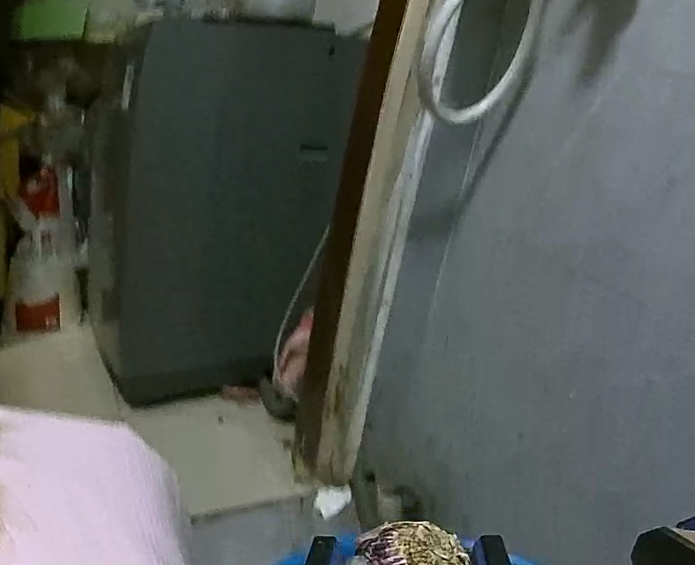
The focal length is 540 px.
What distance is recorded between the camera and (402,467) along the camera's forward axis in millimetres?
1012

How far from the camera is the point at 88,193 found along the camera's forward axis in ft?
4.79

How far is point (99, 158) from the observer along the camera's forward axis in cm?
124.9

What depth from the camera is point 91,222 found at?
139.3 cm

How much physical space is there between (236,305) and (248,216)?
0.20 metres

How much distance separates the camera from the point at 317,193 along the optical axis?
1.21 metres

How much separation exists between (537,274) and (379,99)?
0.37 m

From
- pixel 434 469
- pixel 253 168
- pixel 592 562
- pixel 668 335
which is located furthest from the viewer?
pixel 253 168

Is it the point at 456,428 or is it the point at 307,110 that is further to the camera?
the point at 307,110

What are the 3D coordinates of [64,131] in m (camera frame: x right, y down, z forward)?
(-0.811, -0.480, 1.382)

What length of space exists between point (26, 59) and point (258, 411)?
51.97 inches

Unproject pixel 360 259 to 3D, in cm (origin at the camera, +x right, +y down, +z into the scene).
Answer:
(2.1, -3.9, 89.5)

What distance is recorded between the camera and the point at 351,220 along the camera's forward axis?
2.977ft

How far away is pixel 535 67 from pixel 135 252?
0.79 m

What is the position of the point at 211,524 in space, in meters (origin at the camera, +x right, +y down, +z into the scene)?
(-0.252, 0.419, 0.878)

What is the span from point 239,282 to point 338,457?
440 mm

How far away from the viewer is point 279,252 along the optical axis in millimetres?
1204

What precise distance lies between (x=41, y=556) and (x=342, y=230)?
76.7 cm

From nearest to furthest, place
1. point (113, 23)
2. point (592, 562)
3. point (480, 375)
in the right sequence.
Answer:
point (592, 562), point (480, 375), point (113, 23)

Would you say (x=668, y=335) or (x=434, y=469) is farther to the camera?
(x=434, y=469)

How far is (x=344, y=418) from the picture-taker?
97.6 centimetres

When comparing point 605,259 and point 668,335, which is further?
point 605,259

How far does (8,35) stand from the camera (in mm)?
1204
